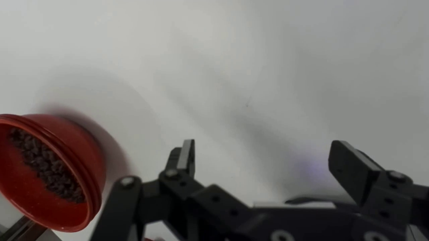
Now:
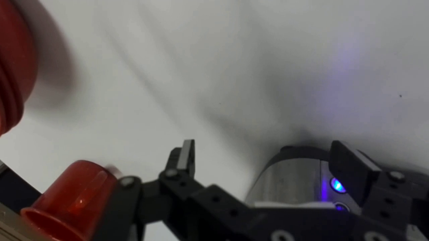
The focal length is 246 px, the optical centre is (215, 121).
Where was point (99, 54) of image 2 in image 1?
[146, 156]
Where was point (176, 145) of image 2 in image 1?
hidden
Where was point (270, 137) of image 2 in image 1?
[273, 194]
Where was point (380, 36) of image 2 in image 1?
[316, 121]
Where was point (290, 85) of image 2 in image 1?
[274, 157]
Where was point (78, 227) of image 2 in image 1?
out of view
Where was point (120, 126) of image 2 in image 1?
hidden
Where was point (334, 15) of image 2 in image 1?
[285, 114]
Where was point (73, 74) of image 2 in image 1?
[129, 172]
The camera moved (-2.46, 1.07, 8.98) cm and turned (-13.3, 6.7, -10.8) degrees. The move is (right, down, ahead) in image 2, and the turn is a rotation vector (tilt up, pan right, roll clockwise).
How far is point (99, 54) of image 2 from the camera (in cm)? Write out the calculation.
In image 1: (146, 156)
Lens distortion: small
With the camera's turn undone = (146, 156) rotated by (13.3, -6.7, 10.8) degrees = (114, 82)
Disparity in y = 82 - 54 = 28 px
Pixels from centre = 82 - 121 = -39 px
Depth = (focal length * move down - pixels from centre * move ahead) / disparity = (246 * 1.07 - (-39) * 8.98) / 28 = (263.22 - (-350.22)) / 28 = 613.44 / 28 = 21.9 cm
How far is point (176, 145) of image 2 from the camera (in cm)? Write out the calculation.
In image 1: hidden, so can't triangulate
Depth by eye ~ 25.5 cm
